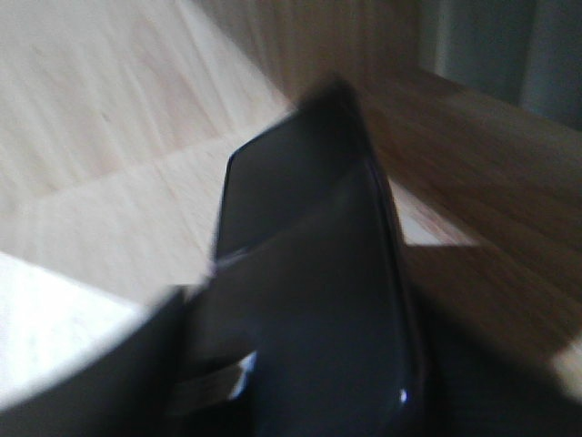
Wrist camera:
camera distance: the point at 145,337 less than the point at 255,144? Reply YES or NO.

YES.

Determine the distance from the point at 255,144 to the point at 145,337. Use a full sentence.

From the point at 255,144 to the point at 145,337 it is 13.9cm.

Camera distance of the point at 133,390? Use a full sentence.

From the lens, the point at 133,390 is about 7.0cm away.

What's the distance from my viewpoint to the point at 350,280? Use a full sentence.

The point at 350,280 appears at a camera distance of 11.0cm.

